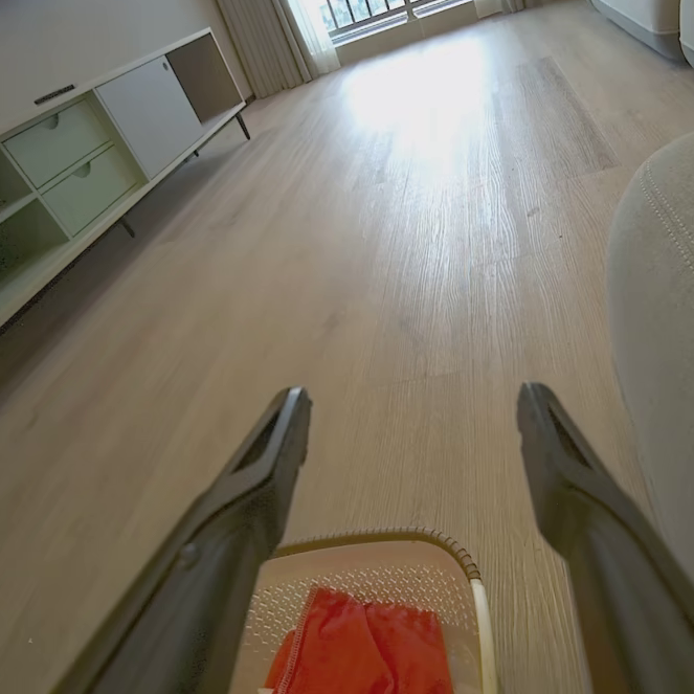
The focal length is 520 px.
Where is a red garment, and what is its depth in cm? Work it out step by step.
Position in the image: (370, 650)
Opposite edges: (285, 640), (443, 640)
Apparent span = 443 - 285 = 158 px
True span: about 14.1 cm
Distance from the camera = focal length * true span / apparent span = 520 * 14.1 / 158 = 46.4 cm
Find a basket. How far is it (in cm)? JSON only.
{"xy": [406, 566], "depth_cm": 43.5}
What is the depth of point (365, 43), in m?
3.085
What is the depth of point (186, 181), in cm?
222.6
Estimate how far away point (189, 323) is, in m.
1.214
